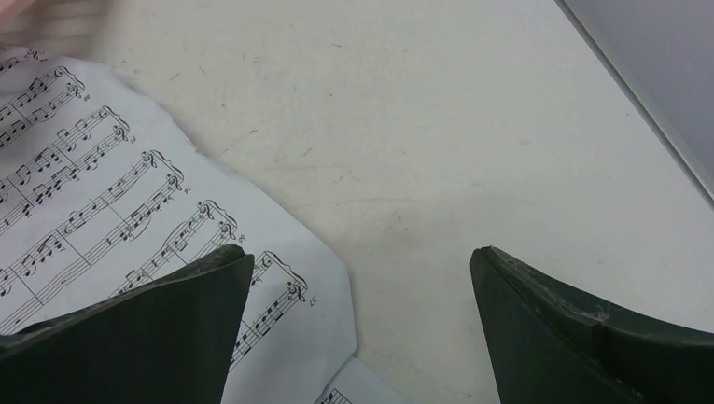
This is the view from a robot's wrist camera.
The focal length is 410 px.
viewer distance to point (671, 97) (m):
0.282
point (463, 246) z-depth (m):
0.205
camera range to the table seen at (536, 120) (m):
0.250
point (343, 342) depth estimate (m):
0.176
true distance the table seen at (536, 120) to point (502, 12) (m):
0.107
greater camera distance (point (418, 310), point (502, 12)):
point (502, 12)
